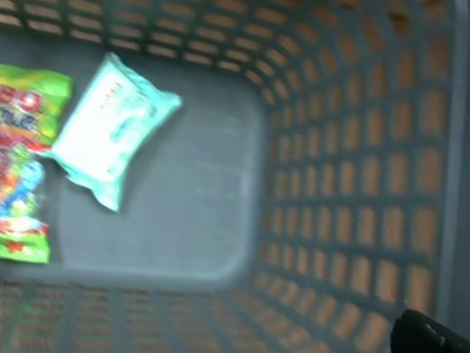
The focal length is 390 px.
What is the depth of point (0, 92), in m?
0.341
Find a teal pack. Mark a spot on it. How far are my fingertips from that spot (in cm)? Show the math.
Where the fingertips would meet: at (191, 334), depth ≈ 9.5 cm
Teal pack: at (124, 109), depth ≈ 36.0 cm
Forward = object depth - fingertip depth = 36.0 - 9.5 = 26.5 cm
Right of the fingertips ≈ -6.5 cm
Down from the fingertips ≈ -11.6 cm
Distance = sqrt(forward^2 + right^2 + down^2) = sqrt(26.5^2 + (-6.5)^2 + (-11.6)^2) = 29.6 cm
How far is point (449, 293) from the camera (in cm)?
19.9
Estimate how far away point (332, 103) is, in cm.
31.0
